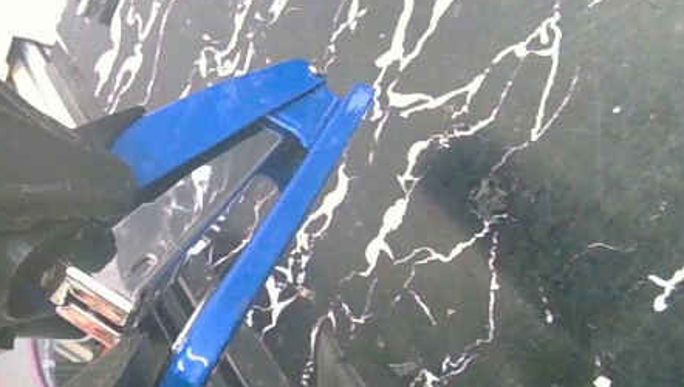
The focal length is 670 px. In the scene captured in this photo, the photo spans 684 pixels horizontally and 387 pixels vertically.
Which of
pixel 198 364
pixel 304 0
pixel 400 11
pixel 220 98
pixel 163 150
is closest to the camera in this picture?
pixel 198 364

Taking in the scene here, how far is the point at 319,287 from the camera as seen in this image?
29.0 cm

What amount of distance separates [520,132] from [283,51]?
13.8cm

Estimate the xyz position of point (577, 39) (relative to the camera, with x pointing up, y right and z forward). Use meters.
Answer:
(0.048, 0.074, 0.230)

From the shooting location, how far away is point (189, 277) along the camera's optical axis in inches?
14.41

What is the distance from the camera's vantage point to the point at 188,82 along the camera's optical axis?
0.392 metres

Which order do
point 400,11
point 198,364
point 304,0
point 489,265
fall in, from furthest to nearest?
1. point 304,0
2. point 400,11
3. point 489,265
4. point 198,364

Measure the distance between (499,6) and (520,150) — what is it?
0.054 meters

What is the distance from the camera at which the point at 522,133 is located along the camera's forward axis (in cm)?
23.7

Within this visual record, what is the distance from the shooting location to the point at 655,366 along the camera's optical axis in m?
0.197

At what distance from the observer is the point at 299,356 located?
0.292 meters

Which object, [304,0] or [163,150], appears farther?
[304,0]

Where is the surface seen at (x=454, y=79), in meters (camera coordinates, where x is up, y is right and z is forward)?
(0.042, 0.040, 0.261)

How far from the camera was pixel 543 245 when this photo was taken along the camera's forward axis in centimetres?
22.5

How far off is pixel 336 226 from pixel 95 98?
0.276 meters

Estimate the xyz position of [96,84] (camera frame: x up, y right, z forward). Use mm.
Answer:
(81, -181, 482)

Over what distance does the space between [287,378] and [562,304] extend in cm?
13.0

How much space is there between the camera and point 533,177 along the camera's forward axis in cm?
23.2

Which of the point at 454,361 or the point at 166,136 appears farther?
the point at 454,361

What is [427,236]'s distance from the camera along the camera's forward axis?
25.6 centimetres

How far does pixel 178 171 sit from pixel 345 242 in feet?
0.411

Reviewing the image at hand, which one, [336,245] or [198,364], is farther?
[336,245]

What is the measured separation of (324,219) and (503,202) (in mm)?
85
